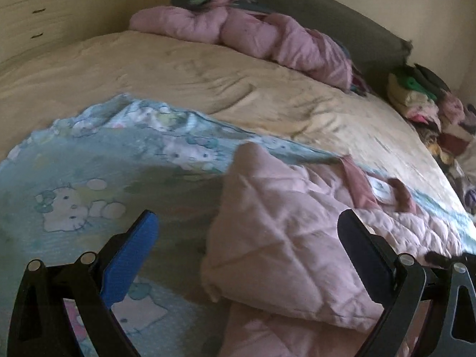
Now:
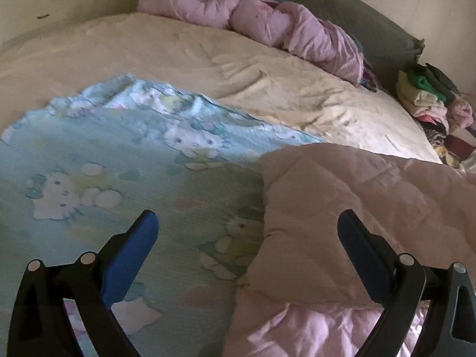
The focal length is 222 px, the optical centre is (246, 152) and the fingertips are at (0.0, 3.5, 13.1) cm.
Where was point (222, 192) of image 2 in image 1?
[217, 200]
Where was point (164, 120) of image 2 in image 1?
[161, 137]
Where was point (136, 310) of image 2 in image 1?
[144, 307]
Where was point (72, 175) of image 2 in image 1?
[79, 190]
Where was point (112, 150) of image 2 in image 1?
[114, 166]
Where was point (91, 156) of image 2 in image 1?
[95, 173]
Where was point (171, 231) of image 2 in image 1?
[172, 236]
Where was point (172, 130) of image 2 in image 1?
[169, 146]
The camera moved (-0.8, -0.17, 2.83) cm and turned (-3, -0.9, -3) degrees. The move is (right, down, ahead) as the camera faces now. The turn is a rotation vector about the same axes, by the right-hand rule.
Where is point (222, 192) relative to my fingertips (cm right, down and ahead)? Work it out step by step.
Same point in image 1: (217, 200)
Lens distortion: small
Corrected for the turn = (217, 200) rotated by (3, 0.9, 3) degrees = (219, 186)
Parallax in y = 186 - 192 = -6 px, too small to triangulate
Estimated depth ≈ 28.7 cm
Right of the camera = (x - centre x) * depth / focal length = (222 - 246) * 28.7 / 222 = -3.1 cm
Down from the camera = (y - centre y) * depth / focal length = (192 - 152) * 28.7 / 222 = 5.2 cm
Offset = (right, down, depth) - fingertips = (-3.1, 5.2, 28.7) - (0.0, 3.5, 13.1) = (-3.1, 1.7, 15.6) cm
Is that point where the fingertips would close? no
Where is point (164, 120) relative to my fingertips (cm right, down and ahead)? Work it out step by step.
Same point in image 1: (161, 137)
Lens distortion: small
Corrected for the turn = (161, 137) rotated by (3, 0.9, 3) degrees = (166, 121)
Parallax in x = 166 - 164 = 2 px, too small to triangulate
Estimated depth ≈ 33.8 cm
Right of the camera ≈ -13.2 cm
Down from the camera ≈ -5.1 cm
Offset = (right, down, depth) - fingertips = (-13.2, -5.1, 33.8) - (0.0, 3.5, 13.1) = (-13.2, -8.6, 20.7) cm
Is that point where the fingertips would close? no
